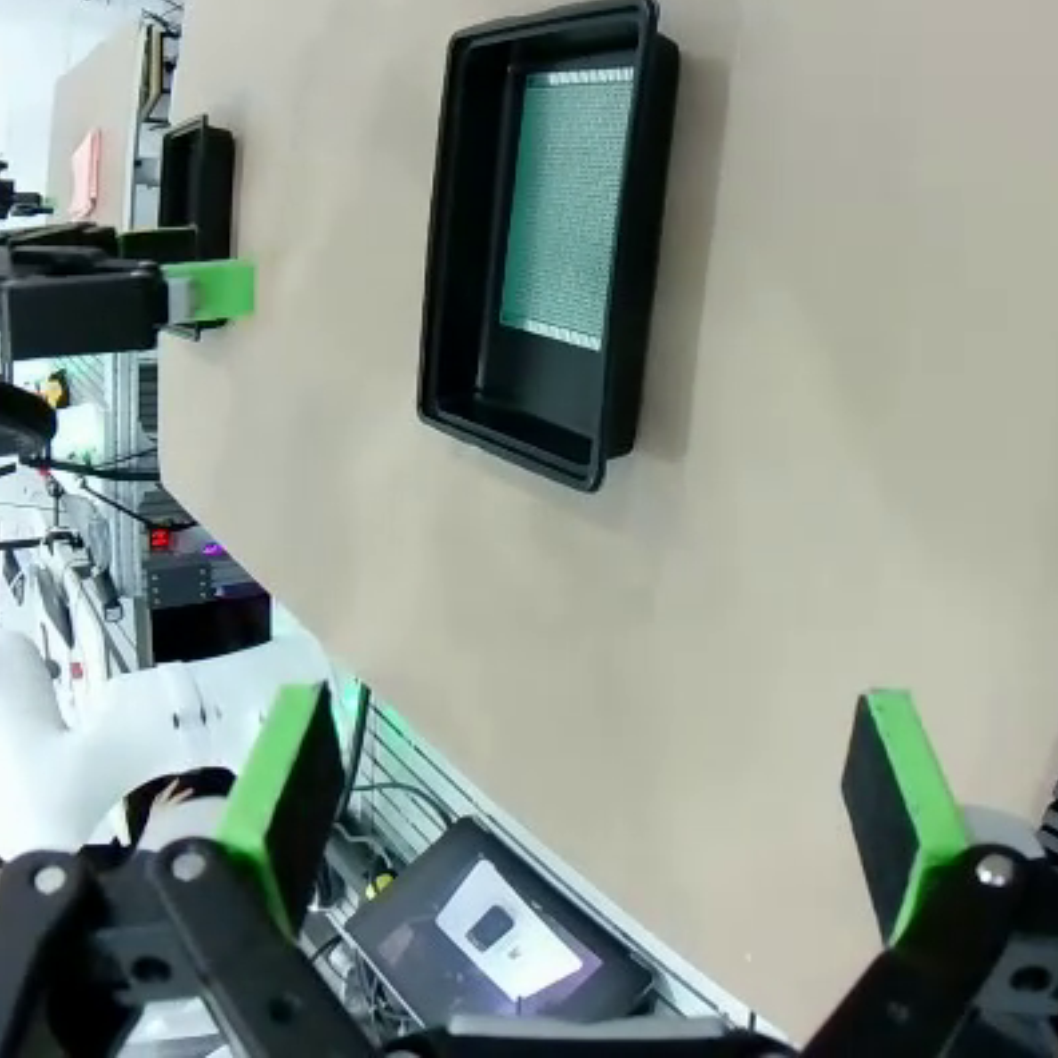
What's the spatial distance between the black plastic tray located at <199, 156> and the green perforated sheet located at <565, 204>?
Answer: The black plastic tray located at <199, 156> and the green perforated sheet located at <565, 204> sit about 17.6 inches from each other.
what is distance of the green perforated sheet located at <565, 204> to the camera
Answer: Relative to the camera, the green perforated sheet located at <565, 204> sits at a depth of 16.3 inches.
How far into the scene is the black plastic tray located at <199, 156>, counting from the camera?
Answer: From where the picture was taken, the black plastic tray located at <199, 156> is about 28.2 inches away.
